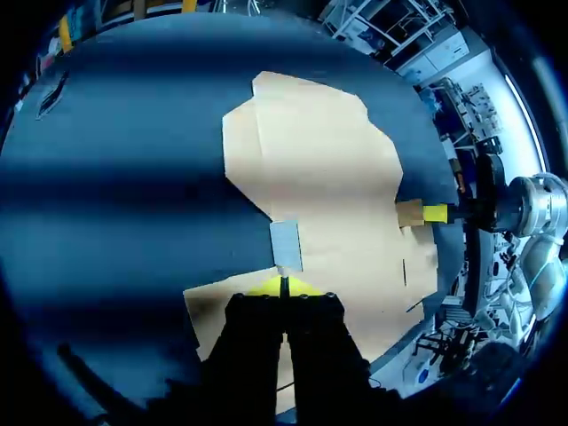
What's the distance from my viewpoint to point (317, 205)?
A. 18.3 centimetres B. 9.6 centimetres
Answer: A.
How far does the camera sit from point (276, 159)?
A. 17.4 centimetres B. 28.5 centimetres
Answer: A.
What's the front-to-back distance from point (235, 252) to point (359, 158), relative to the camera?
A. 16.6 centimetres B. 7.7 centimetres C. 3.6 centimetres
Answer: B.
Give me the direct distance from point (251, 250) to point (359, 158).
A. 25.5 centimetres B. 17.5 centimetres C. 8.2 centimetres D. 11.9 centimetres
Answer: B.
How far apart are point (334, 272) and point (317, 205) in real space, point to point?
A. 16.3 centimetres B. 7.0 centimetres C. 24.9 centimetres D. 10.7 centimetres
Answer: B.
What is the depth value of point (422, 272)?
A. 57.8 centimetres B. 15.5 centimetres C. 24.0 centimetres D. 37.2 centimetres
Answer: C.
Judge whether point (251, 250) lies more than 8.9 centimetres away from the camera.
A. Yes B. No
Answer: A.
